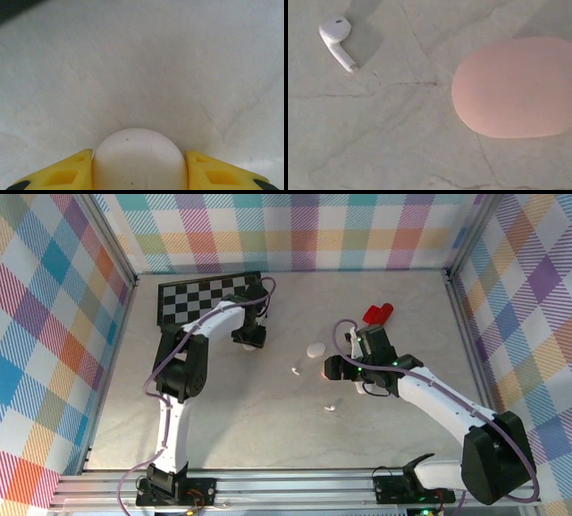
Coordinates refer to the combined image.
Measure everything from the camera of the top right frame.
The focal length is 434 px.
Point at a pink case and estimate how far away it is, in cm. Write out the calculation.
Location: (523, 86)
Edge pixels: (524, 38), (524, 138)
Size in the image = 138 - 38 = 100 px
Physical size ~ 4.1 cm
Distance from the camera = focal length * physical size / size in the image = 434 * 4.1 / 100 = 17.8 cm
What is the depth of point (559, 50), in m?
0.173
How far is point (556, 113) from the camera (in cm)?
16.9
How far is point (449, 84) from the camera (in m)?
0.214
